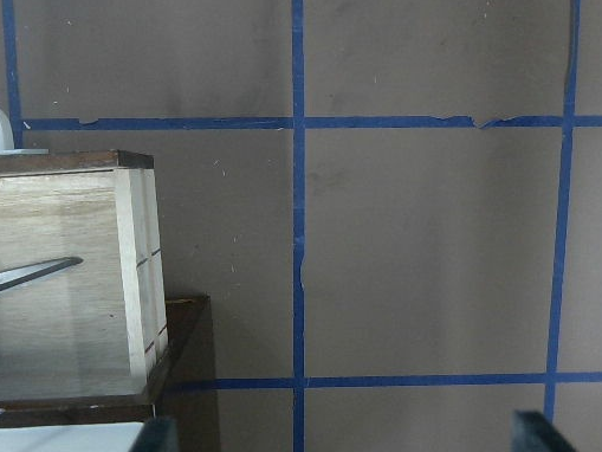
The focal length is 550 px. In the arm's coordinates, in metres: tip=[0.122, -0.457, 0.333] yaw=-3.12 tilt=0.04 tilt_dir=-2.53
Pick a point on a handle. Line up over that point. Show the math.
Handle: pixel (6, 141)
Where the gripper would land: (304, 260)
Error right in the picture: about -0.214 m
Error up in the picture: about 0.105 m
Picture right, in the arm's axes = (cos(yaw), sin(yaw)) = (cos(-3.12), sin(-3.12)) = (-1.000, -0.022)
Picture up, in the arm's axes = (-sin(yaw), cos(yaw)) = (0.022, -1.000)
Move = error right * picture right + error up * picture up = -0.214 * (-1.000, -0.022) + 0.105 * (0.022, -1.000) = (0.216, -0.100) m
New position = tip + move = (0.122, -0.457) + (0.216, -0.100) = (0.338, -0.557) m
Distance to move = sqrt(0.216^2 + (-0.100)^2) = 0.238 m
Lined up before moving (within 0.02 m)? 0.238 >= 0.02, so no
